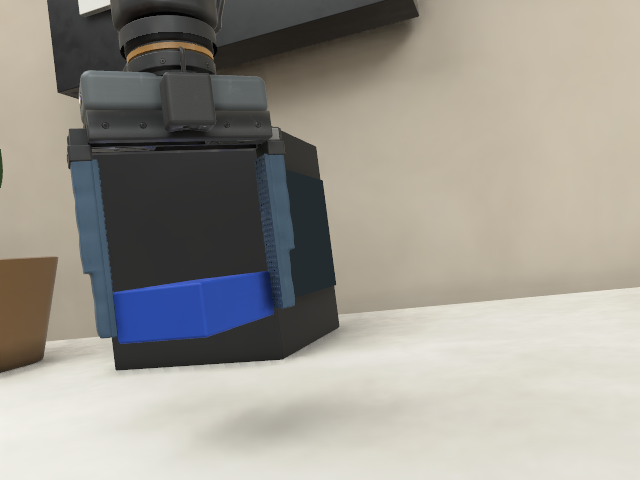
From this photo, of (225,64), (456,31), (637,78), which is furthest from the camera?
(225,64)

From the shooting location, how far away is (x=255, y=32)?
1075 mm

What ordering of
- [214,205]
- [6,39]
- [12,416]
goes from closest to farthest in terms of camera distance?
1. [12,416]
2. [214,205]
3. [6,39]

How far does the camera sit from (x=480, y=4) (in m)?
1.070

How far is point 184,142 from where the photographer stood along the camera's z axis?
39.8 cm

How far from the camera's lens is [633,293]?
83.1 centimetres

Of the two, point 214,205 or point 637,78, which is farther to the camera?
point 637,78

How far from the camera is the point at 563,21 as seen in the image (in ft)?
3.352

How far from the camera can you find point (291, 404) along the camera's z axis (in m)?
0.445

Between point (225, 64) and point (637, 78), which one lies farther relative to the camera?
point (225, 64)

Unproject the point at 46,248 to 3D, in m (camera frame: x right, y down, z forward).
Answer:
(-0.728, 0.023, 1.433)

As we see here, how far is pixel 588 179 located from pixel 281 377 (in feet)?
2.477

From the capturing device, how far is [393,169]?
1.130 m

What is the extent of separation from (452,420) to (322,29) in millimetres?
909

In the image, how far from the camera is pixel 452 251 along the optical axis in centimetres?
109.3

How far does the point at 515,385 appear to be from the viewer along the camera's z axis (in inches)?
16.38

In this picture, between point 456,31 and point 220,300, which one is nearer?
point 220,300

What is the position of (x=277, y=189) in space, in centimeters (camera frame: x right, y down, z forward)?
(-3.3, -3.9, 41.6)

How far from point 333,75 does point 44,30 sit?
2.709 ft

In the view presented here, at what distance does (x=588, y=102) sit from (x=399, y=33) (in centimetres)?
39.6

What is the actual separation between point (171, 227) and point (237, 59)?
0.610m

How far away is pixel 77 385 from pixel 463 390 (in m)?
0.477

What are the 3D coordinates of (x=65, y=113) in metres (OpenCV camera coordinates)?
(-0.665, -0.331, 1.407)
